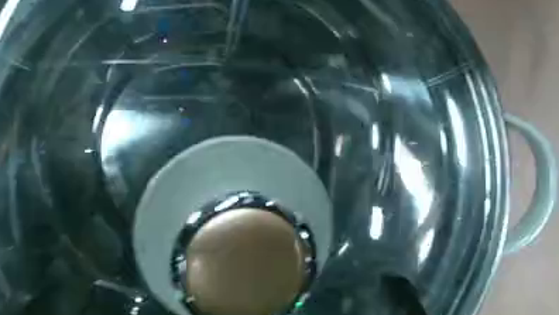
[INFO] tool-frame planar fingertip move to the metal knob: right 0.6cm and up 0.4cm
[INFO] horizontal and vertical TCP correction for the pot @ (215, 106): left 0.8cm and up 4.1cm
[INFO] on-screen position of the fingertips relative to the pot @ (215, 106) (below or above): below
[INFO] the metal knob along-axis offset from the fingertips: 0.7cm
